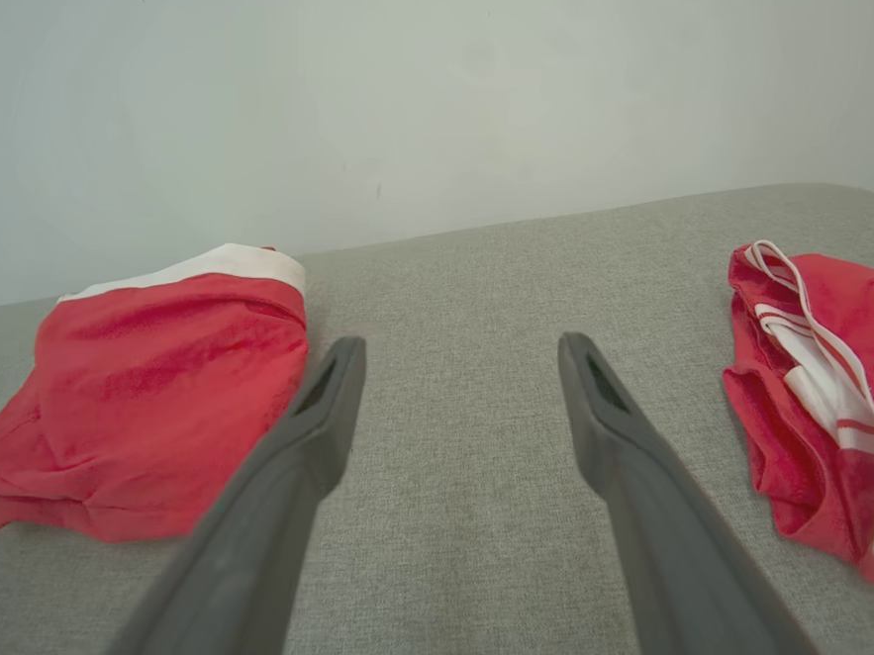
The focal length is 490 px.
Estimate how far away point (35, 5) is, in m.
0.473
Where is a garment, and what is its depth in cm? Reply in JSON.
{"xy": [106, 455], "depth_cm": 20.9}
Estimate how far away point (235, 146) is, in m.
0.562
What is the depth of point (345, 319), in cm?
33.4
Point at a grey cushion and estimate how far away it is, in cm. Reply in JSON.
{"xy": [462, 564], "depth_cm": 19.1}
